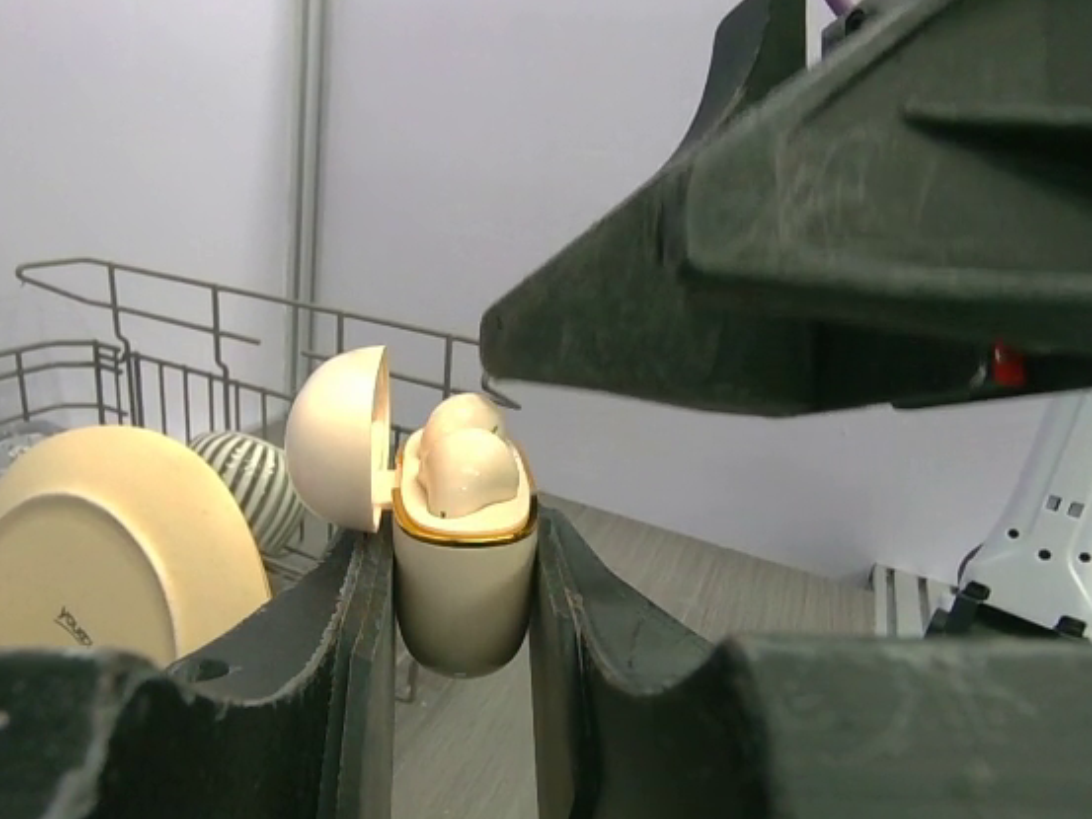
Camera distance of the cream charging case near 467,567, in inches? Answer: Approx. 4.3 inches.
How wide do my fingers need to spread to hold the white earbud near 470,472, in inches? Answer: Approx. 0.6 inches.
Estimate how far from the lens the lid near 338,415 is. (in inches) Answer: Approx. 4.3 inches.
